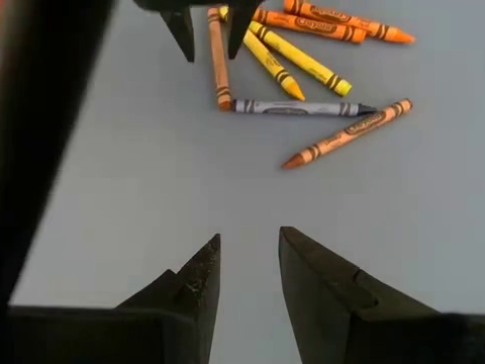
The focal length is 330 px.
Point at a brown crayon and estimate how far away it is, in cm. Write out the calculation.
Position in the image: (400, 107)
Edges: (283, 167), (411, 102)
Size in pixels = √((411 − 283)² + (167 − 102)²) = 144 px
True size ≈ 9.0 cm
Depth = focal length × true size / size in pixels = 330 × 9.0 / 144 = 20.6 cm
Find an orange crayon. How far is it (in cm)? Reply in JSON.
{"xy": [388, 33], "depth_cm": 21.7}
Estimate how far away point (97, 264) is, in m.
0.20
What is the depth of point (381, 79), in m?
0.21
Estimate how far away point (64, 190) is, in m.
0.21
